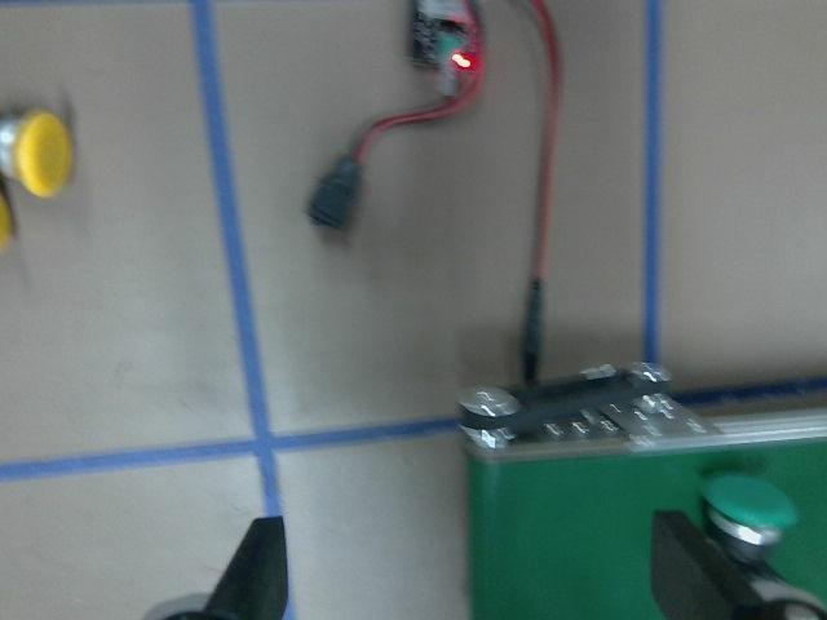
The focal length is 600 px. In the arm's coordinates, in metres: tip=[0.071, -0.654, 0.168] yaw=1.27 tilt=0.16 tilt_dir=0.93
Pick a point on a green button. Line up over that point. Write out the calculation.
Green button: at (747, 500)
Spot straight below the gripper: (394, 365)
Gap right in the image: about 0.168 m
Gap up in the image: about -0.063 m
Image right, in the arm's axes = (cos(yaw), sin(yaw)) = (cos(1.27), sin(1.27)) = (0.296, 0.955)
Image up, in the arm's axes = (-sin(yaw), cos(yaw)) = (-0.955, 0.296)
Move = gap right * image right + gap up * image up = 0.168 * (0.296, 0.955) + (-0.063) * (-0.955, 0.296) = (0.110, 0.142) m
Target = tip + move = (0.071, -0.654) + (0.110, 0.142) = (0.181, -0.512) m
Distance to move = sqrt(0.110^2 + 0.142^2) = 0.180 m
Already lined up (within 0.02 m)? 0.180 >= 0.02, so no
